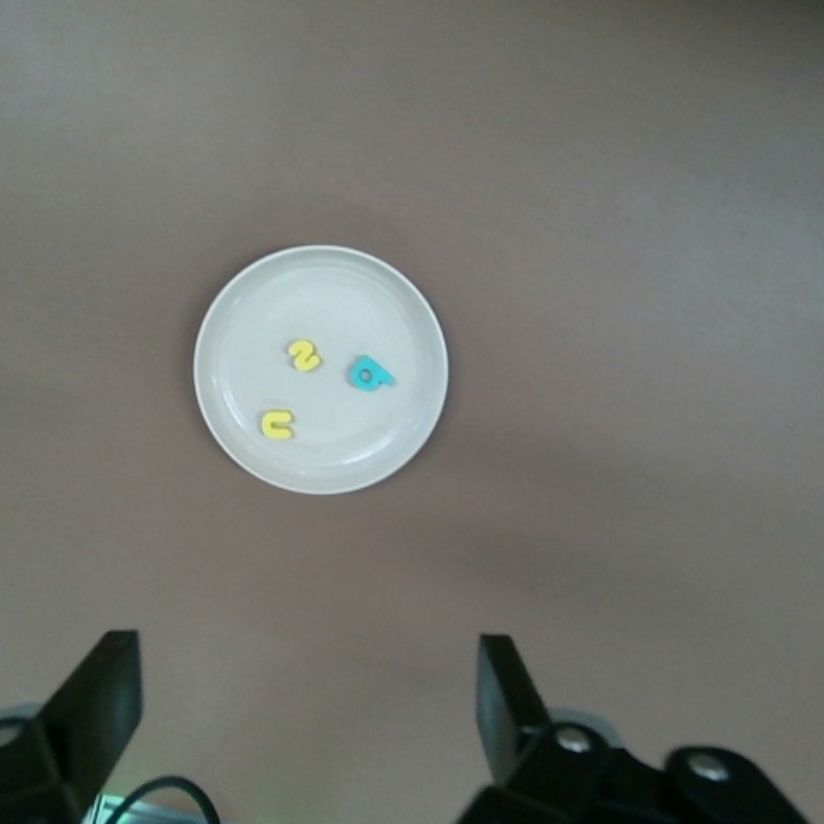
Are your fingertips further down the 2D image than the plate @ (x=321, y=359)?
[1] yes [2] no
[1]
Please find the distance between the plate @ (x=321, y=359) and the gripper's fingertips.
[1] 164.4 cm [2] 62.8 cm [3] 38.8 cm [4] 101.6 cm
[3]
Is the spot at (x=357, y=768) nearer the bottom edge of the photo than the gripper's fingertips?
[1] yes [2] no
[1]
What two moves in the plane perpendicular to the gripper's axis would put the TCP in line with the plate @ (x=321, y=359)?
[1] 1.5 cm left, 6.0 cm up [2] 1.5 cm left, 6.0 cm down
[1]
